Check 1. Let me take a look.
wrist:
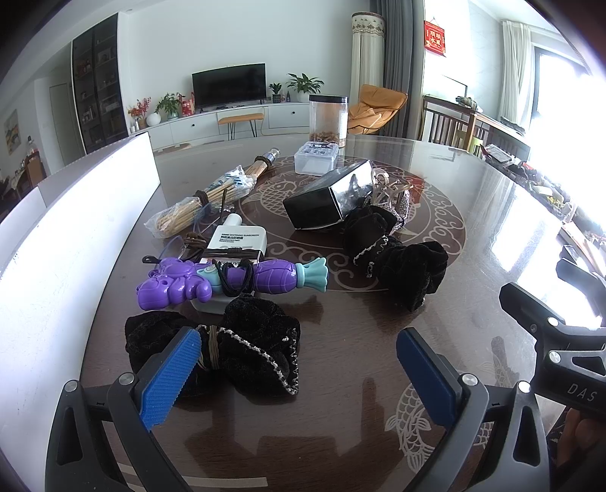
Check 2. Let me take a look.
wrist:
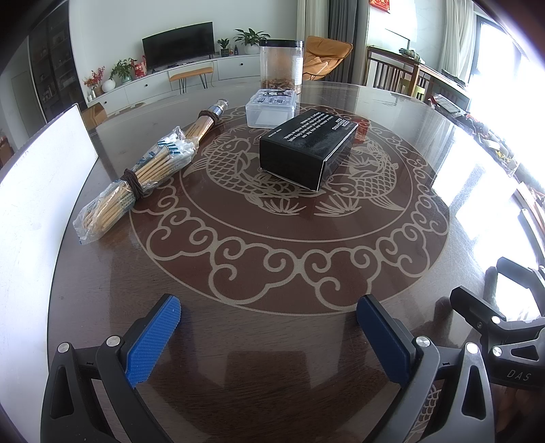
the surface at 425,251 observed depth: 13 cm
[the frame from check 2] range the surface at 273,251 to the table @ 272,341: 6 cm
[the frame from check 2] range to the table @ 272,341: 10 cm
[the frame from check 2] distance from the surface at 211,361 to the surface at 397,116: 49 cm
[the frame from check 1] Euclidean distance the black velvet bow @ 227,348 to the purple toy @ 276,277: 5 cm
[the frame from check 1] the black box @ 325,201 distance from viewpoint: 19 cm
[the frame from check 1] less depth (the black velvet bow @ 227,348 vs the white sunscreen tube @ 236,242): the black velvet bow
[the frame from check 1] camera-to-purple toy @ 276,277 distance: 15 cm
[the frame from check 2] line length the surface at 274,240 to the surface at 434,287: 13 cm
